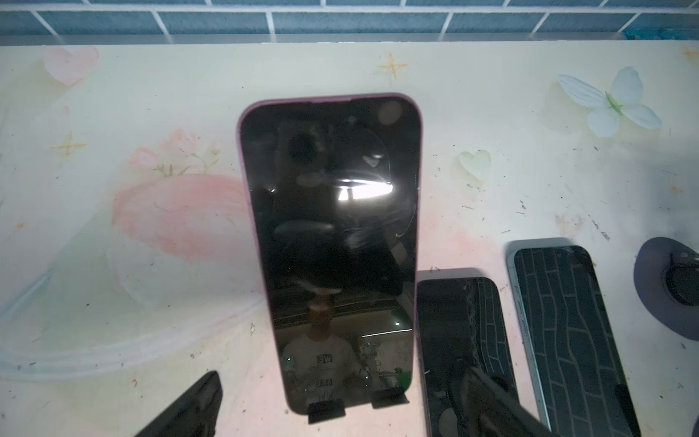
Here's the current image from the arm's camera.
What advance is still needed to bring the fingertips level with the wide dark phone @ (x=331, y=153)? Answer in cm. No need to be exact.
4 centimetres.
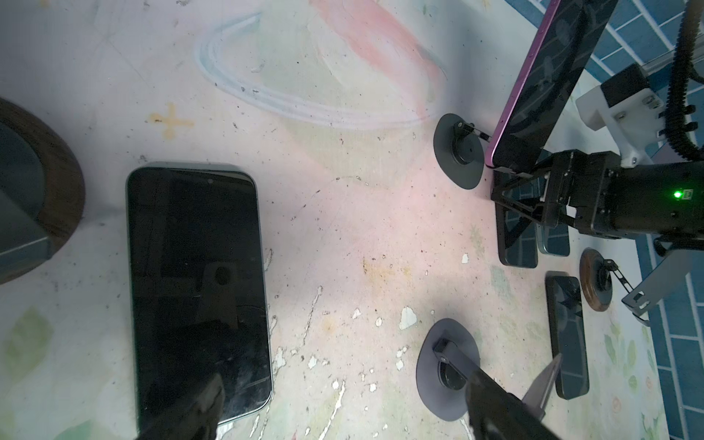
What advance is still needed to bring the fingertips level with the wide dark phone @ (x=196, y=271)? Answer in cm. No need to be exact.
7 centimetres.
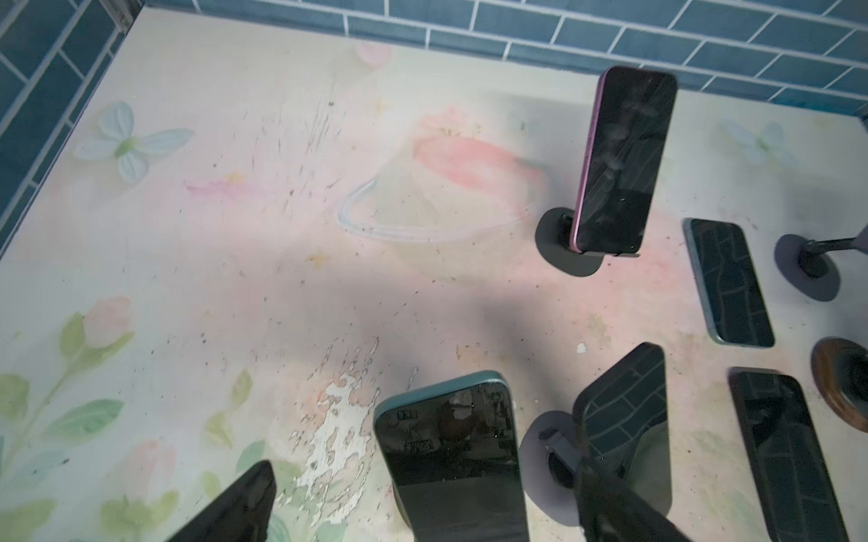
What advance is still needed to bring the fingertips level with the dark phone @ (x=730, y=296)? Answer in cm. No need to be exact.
25 centimetres.
